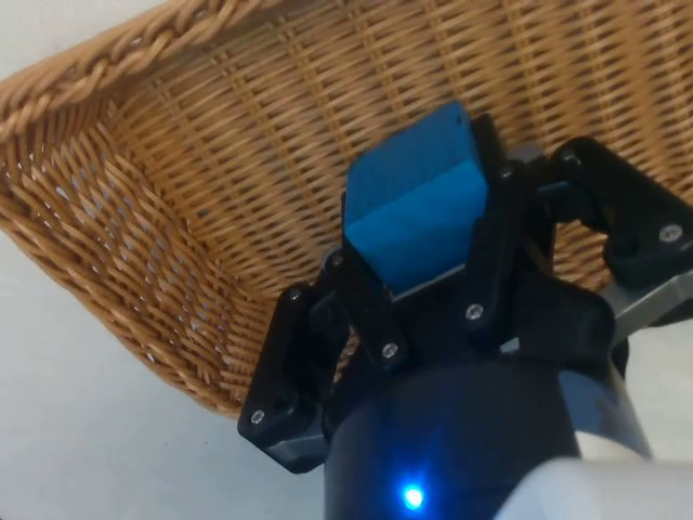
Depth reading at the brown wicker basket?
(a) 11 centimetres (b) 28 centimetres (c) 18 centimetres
b

